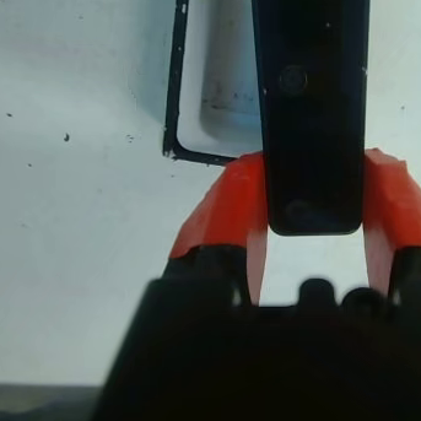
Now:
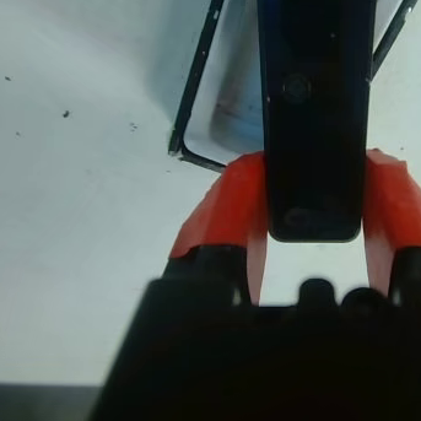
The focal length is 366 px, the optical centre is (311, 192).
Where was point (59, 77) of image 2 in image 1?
[51, 104]
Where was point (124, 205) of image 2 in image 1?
[139, 217]
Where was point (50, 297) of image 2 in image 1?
[92, 319]
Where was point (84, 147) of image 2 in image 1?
[89, 167]
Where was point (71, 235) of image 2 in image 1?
[97, 254]
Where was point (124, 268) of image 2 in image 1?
hidden
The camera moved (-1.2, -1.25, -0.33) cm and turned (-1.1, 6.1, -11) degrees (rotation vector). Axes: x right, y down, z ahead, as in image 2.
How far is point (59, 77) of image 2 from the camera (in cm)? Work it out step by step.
In image 1: (51, 104)
Lens distortion: small
With the camera's turn undone = (51, 104) rotated by (1.1, -6.1, 11) degrees = (11, 32)
Disparity in x = 11 - 59 = -48 px
Pixels from centre = 11 - 311 = -300 px
Depth = (focal length * move right - pixels from centre * move ahead) / disparity = (366 * (-1.2) - (-300) * (-0.33)) / (-48) = (-439.2 - 99) / (-48) = -538.2 / (-48) = 11.2 cm
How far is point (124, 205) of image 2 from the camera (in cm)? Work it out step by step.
In image 1: (139, 217)
Lens distortion: small
With the camera's turn undone = (139, 217) rotated by (1.1, -6.1, 11) degrees = (88, 172)
Disparity in x = 88 - 124 = -36 px
Pixels from centre = 88 - 311 = -223 px
Depth = (focal length * move right - pixels from centre * move ahead) / disparity = (366 * (-1.2) - (-223) * (-0.33)) / (-36) = (-439.2 - 73.59) / (-36) = -512.79 / (-36) = 14.2 cm
